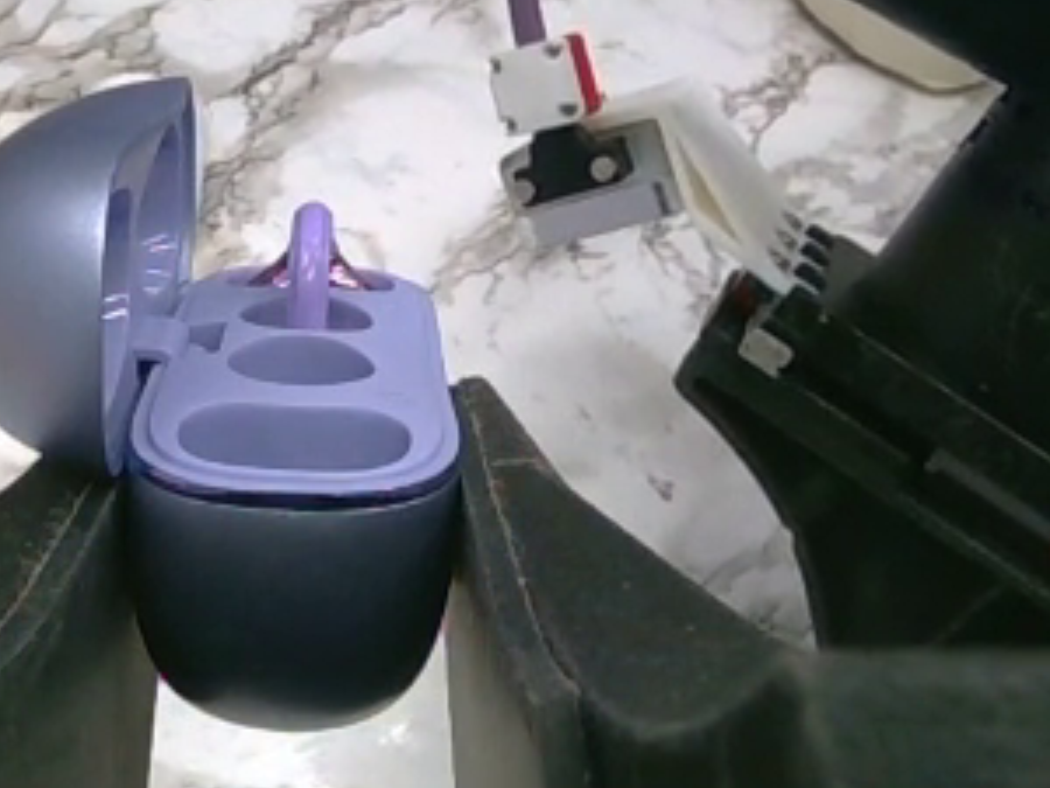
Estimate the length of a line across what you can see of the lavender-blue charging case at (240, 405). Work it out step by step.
Real span ≈ 5.4 cm
Edge pixels: (44, 117), (420, 667)
Span in pixels = √((420 − 44)² + (667 − 117)²) = 666 px
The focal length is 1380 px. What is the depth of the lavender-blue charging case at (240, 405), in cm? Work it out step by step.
Distance from the camera = focal length × real span ÷ span in pixels = 1380 × 5.4 ÷ 666 = 11.2 cm
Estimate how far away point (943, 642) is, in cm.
27.2
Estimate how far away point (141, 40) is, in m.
0.48
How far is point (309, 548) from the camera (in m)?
0.10
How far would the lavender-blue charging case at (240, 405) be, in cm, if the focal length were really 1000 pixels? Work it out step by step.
Distance from the camera = focal length × real span ÷ span in pixels = 1000 × 5.4 ÷ 666 = 8.1 cm
